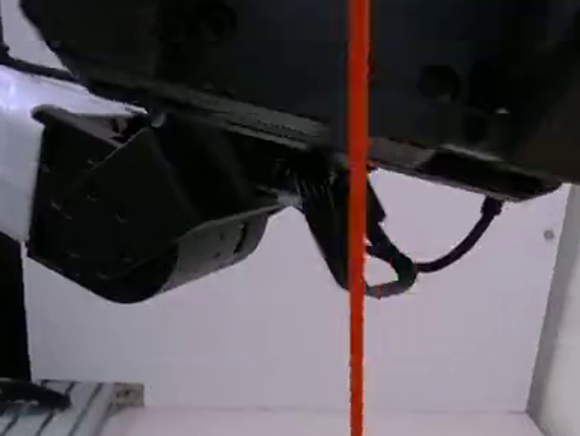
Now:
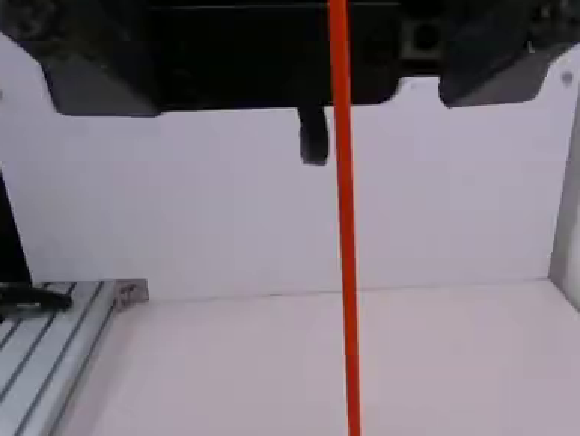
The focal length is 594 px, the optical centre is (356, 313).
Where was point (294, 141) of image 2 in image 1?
[303, 269]
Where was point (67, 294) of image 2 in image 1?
[65, 394]
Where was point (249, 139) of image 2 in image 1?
[261, 264]
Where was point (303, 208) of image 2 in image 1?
[304, 331]
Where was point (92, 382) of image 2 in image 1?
out of view
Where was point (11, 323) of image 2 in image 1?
[8, 419]
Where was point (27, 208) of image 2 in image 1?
[42, 308]
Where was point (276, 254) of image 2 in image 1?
[273, 371]
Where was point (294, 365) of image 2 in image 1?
out of view
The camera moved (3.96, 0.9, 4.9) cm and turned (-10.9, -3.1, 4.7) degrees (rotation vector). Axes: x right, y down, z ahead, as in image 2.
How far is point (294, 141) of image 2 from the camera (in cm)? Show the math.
In image 1: (303, 269)
Lens distortion: small
Without the rotation = (303, 269) rotated by (10.9, 3.1, -4.7) degrees = (326, 156)
Shift in x = 326 - 294 = 32 px
Pixels from centre = 326 - 356 = -30 px
Depth = (focal length * move right - pixels from centre * move ahead) / shift = (594 * 3.96 - (-30) * 4.9) / 32 = (2352.24 - (-147)) / 32 = 2499.24 / 32 = 78.1 cm
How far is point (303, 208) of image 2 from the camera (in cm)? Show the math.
In image 1: (304, 331)
Lens distortion: small
Without the rotation = (304, 331) rotated by (10.9, 3.1, -4.7) degrees = (333, 220)
Shift in x = 333 - 303 = 30 px
Pixels from centre = 333 - 356 = -23 px
Depth = (focal length * move right - pixels from centre * move ahead) / shift = (594 * 3.96 - (-23) * 4.9) / 30 = (2352.24 - (-112.7)) / 30 = 2464.94 / 30 = 82.2 cm
